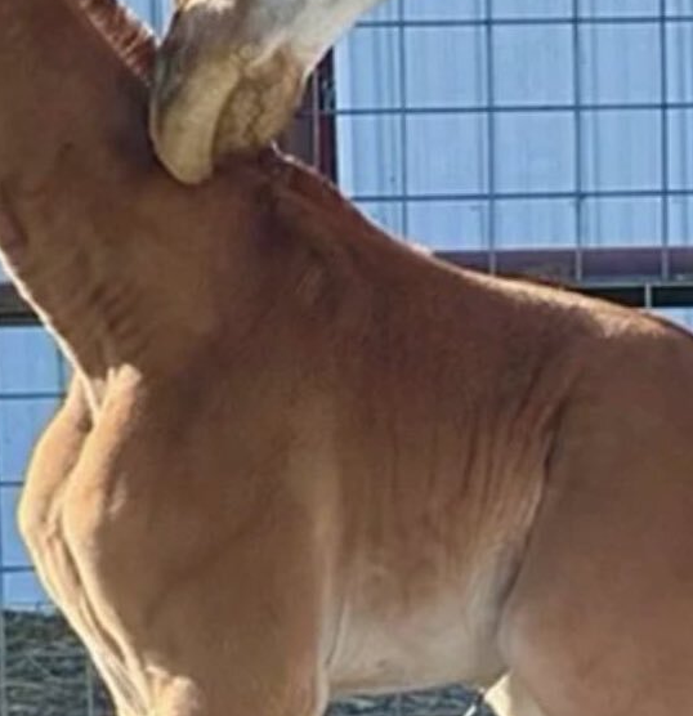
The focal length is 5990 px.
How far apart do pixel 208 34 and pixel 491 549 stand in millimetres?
1388

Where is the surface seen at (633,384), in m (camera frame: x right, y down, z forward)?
(0.36, 0.03, 7.47)

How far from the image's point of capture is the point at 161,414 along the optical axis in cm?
711

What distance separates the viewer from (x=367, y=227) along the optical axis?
763 cm

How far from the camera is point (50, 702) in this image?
13.3 metres

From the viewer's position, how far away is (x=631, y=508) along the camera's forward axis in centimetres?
729

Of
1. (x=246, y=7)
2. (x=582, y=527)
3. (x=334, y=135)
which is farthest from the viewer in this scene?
(x=334, y=135)

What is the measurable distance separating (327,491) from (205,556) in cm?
33

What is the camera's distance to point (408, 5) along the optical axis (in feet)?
49.8

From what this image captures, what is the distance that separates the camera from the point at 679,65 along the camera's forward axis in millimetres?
15368

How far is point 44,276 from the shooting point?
289 inches

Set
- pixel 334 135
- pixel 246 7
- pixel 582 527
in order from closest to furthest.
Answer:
pixel 246 7, pixel 582 527, pixel 334 135

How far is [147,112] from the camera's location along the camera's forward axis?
726 cm

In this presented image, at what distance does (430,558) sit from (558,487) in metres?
0.18

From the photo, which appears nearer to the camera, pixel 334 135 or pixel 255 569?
pixel 255 569

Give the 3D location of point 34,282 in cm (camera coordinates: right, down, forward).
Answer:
(-38, -9, 737)

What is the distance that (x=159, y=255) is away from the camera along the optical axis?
7.26 m

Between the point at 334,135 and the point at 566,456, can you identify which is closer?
the point at 566,456

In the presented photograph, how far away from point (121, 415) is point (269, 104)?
87 cm

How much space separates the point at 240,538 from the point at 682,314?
23.6ft

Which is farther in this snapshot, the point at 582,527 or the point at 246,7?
the point at 582,527

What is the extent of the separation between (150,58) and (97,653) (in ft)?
2.51

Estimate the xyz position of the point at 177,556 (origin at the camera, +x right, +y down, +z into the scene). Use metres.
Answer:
(-0.20, 0.23, 6.95)
